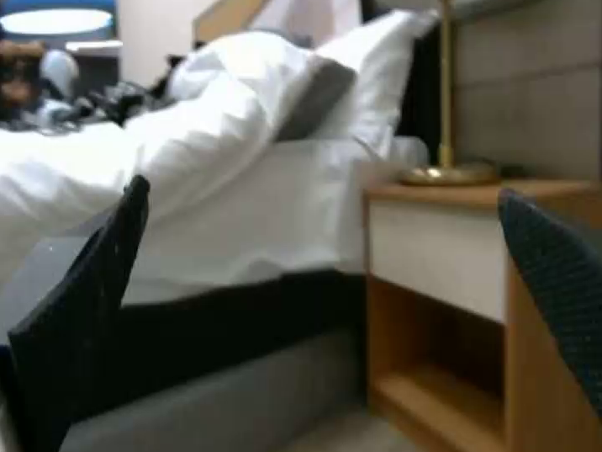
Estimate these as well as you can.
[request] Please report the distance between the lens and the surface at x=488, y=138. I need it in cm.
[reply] 102.9 cm.
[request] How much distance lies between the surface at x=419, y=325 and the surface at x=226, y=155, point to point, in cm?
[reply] 63.0 cm.
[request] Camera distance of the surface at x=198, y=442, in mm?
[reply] 762 mm.
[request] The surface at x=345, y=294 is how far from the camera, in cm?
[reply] 98.5 cm.
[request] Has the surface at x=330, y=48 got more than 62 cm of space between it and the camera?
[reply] Yes.
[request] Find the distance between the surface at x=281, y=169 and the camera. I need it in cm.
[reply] 84.3 cm.
